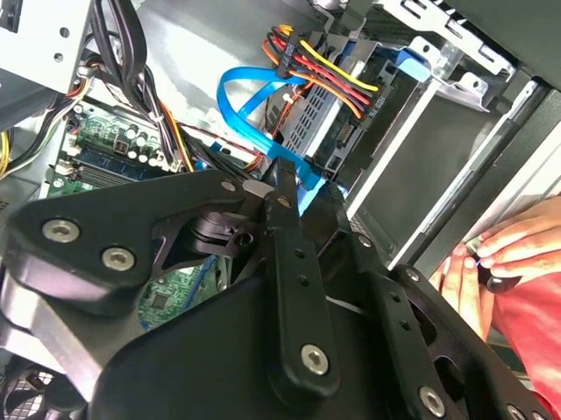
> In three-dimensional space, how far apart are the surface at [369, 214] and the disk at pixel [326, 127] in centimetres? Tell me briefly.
Around 13cm, point to point.
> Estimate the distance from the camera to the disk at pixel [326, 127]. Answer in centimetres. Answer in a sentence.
The camera is 19cm from the disk at pixel [326, 127].
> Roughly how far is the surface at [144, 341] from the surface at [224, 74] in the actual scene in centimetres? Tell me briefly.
Estimated: 15cm.
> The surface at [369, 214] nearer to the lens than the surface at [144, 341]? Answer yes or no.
no
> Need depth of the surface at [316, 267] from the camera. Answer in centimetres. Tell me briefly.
9cm, roughly.
